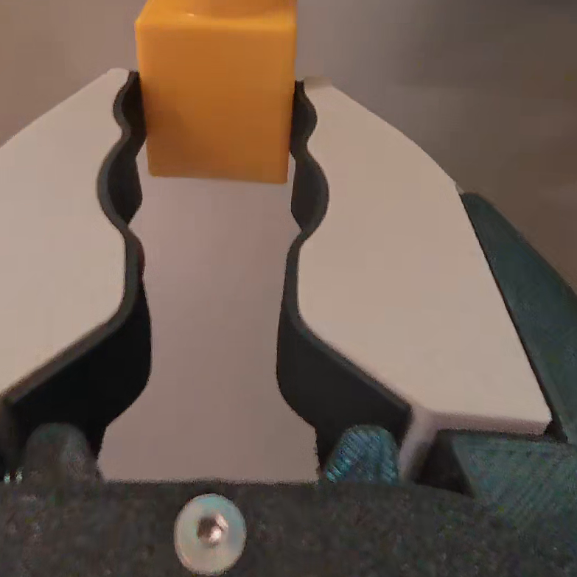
Q1. Which one is deeper in the image, the point at 292,513 or the point at 533,133?
A1. point at 533,133

Q2. Distance of the point at 292,317 from the lens (metres)? Leave out the unit.
A2. 0.077

Q3. Check whether the point at 70,179 lies at a greater depth than the point at 335,54. Write 1 for yes and 0 for no.
A3. 0

